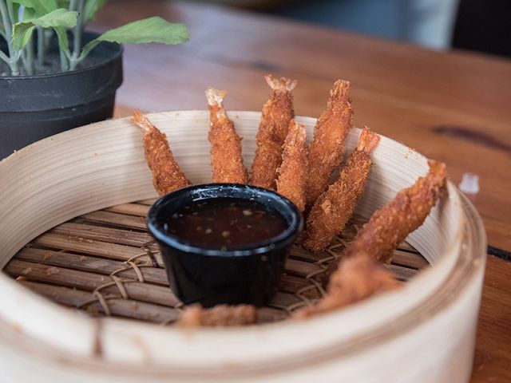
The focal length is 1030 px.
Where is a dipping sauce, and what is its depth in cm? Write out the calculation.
Location: (225, 222)
Edges: (166, 222), (287, 225)
Size in the image = √((287 - 166)² + (225 - 222)²) = 121 px
Physical size ≈ 5.7 cm
Depth = focal length × physical size / size in the image = 1030 × 5.7 / 121 = 48.5 cm
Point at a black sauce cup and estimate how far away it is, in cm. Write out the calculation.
Location: (231, 262)
Edges: (160, 246), (286, 255)
Size in the image = √((286 - 160)² + (255 - 246)²) = 126 px
Physical size ≈ 5.7 cm
Depth = focal length × physical size / size in the image = 1030 × 5.7 / 126 = 46.6 cm
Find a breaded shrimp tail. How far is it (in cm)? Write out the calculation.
Location: (398, 218)
Edges: (326, 275), (445, 173)
Size in the image = √((445 - 326)² + (275 - 173)²) = 157 px
Physical size ≈ 7.5 cm
Depth = focal length × physical size / size in the image = 1030 × 7.5 / 157 = 49.2 cm
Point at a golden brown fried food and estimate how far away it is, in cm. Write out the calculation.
Location: (329, 140)
Edges: (311, 204), (345, 81)
Size in the image = √((345 - 311)² + (204 - 81)²) = 128 px
Physical size ≈ 6.7 cm
Depth = focal length × physical size / size in the image = 1030 × 6.7 / 128 = 53.9 cm
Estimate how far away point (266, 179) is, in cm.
55.0
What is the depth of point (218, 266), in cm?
44.9
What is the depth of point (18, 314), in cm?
40.5
